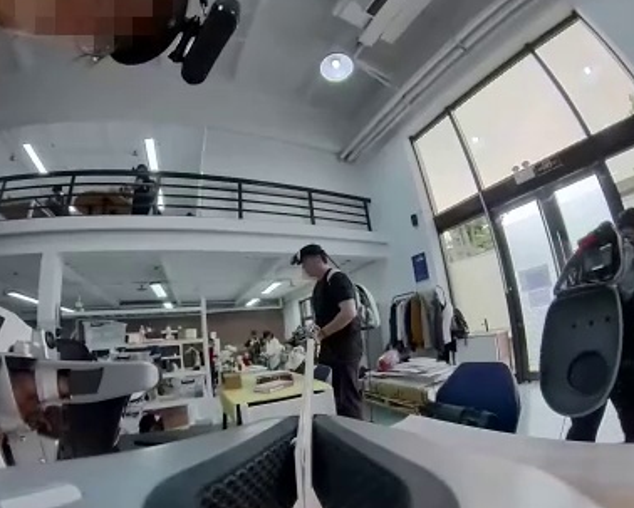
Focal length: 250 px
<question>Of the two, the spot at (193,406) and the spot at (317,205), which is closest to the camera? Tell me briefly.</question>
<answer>Pretty sure it's the spot at (193,406).</answer>
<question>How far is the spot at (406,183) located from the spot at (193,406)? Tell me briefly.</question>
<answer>They're about 17.1 ft apart.</answer>
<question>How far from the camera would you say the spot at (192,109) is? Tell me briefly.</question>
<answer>14.0 ft.</answer>
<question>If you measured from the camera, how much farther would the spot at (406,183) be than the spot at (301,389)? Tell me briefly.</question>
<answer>The spot at (406,183) sits 10.0 ft further back.</answer>
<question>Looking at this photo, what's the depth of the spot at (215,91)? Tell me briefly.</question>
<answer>It's roughly 14.7 ft from the lens.</answer>
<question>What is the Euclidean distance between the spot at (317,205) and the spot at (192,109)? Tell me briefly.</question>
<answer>That's roughly 9.9 ft.</answer>
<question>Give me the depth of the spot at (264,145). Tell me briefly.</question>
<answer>Somewhere near 15.9 ft.</answer>
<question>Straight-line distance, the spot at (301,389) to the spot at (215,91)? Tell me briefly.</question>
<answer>approx 17.8 ft</answer>
